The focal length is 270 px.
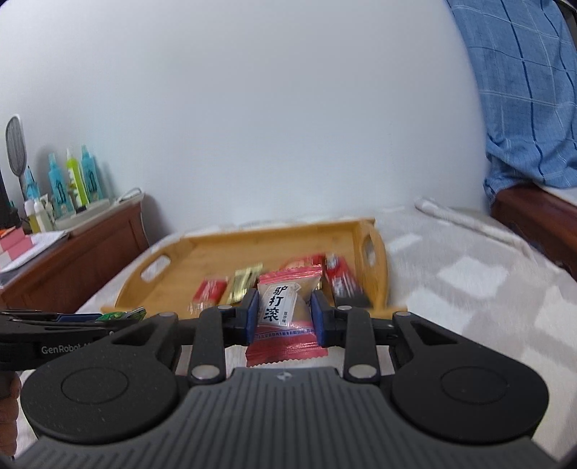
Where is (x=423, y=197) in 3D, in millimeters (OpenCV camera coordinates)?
(333, -78, 590)

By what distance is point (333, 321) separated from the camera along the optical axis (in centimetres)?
9.9

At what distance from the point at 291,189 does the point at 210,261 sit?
1.012ft

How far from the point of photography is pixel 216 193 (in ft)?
2.30

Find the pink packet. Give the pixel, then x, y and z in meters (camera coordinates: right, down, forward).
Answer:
(286,310), at (0.001, 0.040, 0.128)

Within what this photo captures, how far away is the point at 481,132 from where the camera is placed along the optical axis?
524 millimetres

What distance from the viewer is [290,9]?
488 millimetres

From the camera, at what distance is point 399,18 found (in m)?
0.46

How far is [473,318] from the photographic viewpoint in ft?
0.70

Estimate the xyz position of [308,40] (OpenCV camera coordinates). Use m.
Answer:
(0.055, -0.443, 0.519)

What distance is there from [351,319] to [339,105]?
1.937 ft

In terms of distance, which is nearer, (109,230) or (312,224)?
(312,224)

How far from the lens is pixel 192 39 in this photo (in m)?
0.55

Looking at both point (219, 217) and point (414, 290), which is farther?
point (219, 217)

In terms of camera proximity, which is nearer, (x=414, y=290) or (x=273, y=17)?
(x=414, y=290)

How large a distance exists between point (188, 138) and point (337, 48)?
442 mm

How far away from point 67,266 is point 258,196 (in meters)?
0.50

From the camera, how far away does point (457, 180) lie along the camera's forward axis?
58.7 centimetres
